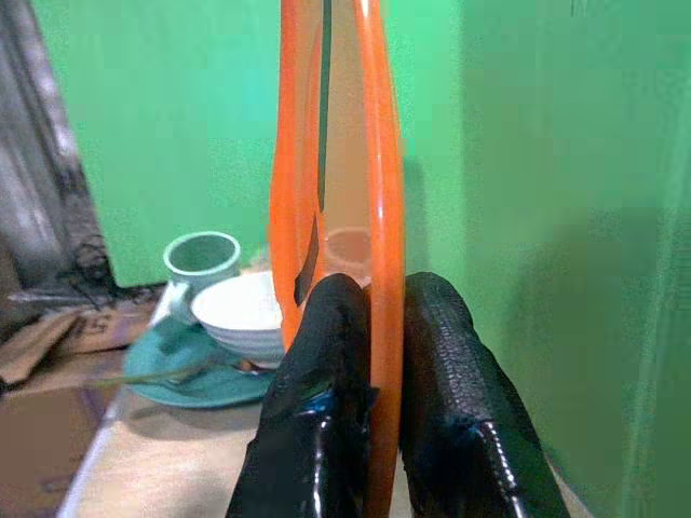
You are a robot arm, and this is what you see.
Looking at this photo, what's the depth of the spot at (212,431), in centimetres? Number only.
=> 35.8
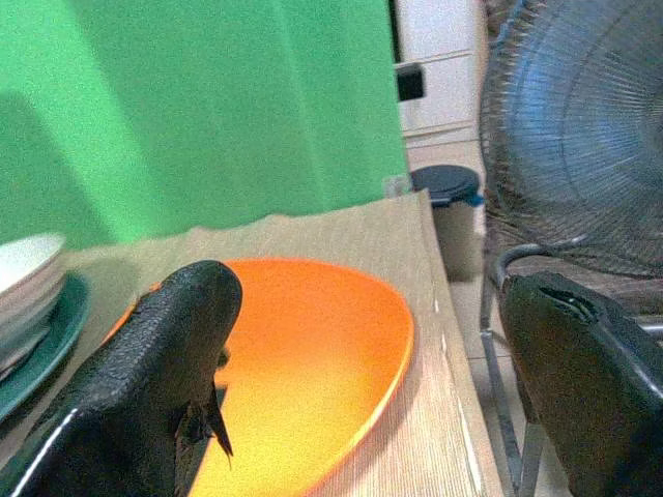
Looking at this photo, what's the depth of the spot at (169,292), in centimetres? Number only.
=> 7.7
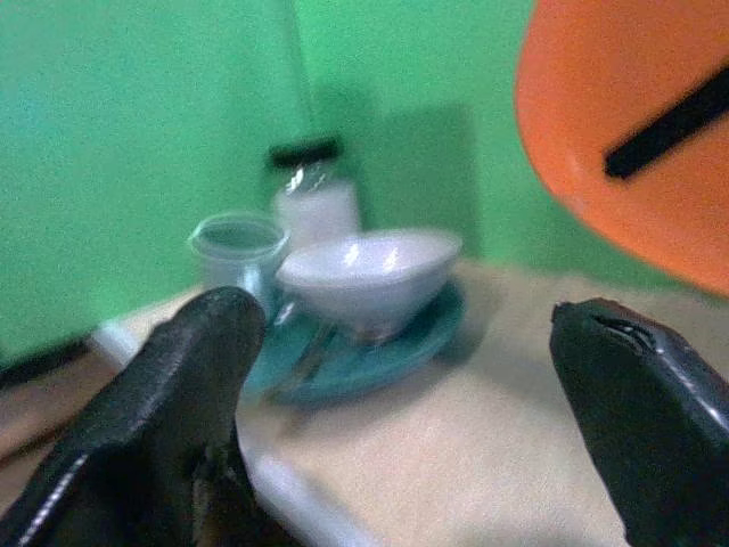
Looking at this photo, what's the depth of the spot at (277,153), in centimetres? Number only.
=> 52.9
